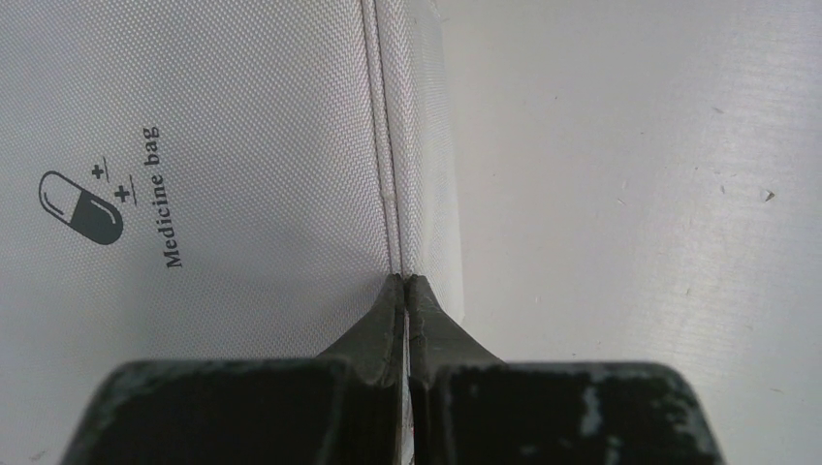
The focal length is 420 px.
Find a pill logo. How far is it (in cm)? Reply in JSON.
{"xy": [83, 212], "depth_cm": 16.4}
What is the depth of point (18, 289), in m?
0.178
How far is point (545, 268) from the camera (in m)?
0.218
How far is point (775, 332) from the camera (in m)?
0.199
